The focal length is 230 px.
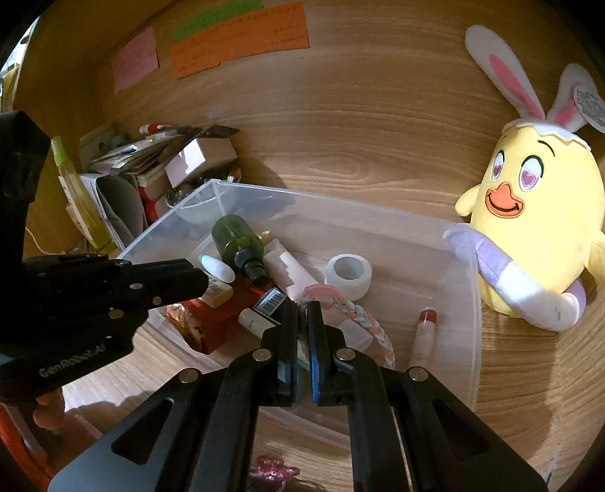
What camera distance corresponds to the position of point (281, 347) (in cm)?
8.2

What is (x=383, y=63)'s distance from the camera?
17.1cm

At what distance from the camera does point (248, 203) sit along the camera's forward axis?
233 mm

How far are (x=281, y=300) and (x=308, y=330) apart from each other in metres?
0.10

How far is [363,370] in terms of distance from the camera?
0.223 ft

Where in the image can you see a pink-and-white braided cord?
(362,320)

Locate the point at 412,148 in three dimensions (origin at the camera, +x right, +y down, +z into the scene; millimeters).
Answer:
(129, -117, 224)

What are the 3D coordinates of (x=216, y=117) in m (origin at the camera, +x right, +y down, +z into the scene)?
(-0.115, -0.189, 0.276)

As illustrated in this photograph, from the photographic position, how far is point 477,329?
0.09 metres

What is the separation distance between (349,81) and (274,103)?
0.10 metres

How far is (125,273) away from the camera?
0.343 ft

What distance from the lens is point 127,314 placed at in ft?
0.25

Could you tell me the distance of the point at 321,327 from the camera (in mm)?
96

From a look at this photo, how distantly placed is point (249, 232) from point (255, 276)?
4.9 cm

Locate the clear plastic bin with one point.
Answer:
(463, 302)

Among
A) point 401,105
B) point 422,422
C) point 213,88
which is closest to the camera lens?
point 422,422

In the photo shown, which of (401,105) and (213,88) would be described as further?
(213,88)

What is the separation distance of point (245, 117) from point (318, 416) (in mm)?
329

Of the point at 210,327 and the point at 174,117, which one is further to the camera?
the point at 174,117
